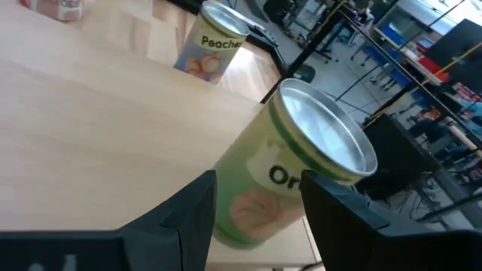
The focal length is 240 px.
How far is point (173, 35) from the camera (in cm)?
40.8
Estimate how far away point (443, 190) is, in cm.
194.5
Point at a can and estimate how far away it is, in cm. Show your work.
Position in the image: (220, 30)
Opposite edges: (190, 32), (235, 53)
Size in pixels = √((235 − 190)² + (53 − 32)²) = 50 px
Physical size ≈ 6.1 cm
Distance from the camera = focal length × physical size ÷ size in pixels = 240 × 6.1 ÷ 50 = 29.3 cm
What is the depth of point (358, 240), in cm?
6.5
